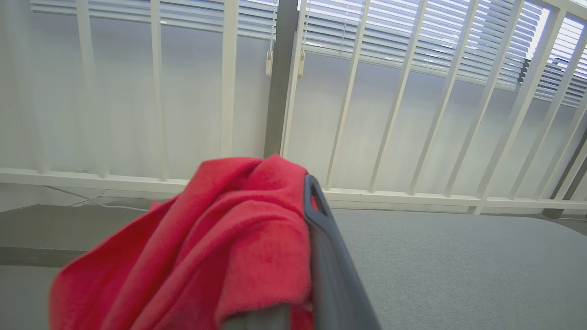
Say the depth of the seat located at (458, 266). A rough figure will do.

Roughly 40 centimeters

Quick check: how far is the seat located at (458, 266) from the point at (359, 263)? A rough figure will do.

Roughly 19 centimeters

Which of the point at (479, 252) and the point at (441, 196) is the camera farther from?

The point at (441, 196)

